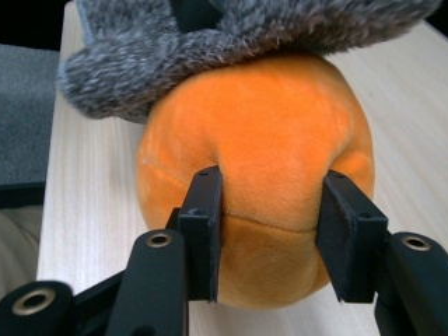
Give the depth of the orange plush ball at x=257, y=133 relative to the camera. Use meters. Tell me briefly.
Its depth is about 0.090 m.
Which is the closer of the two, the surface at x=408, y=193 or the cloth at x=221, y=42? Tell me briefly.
Closer: the cloth at x=221, y=42
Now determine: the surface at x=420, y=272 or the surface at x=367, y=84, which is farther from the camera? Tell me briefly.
It would be the surface at x=367, y=84.
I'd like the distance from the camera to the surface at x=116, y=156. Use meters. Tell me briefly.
Its depth is about 0.250 m.
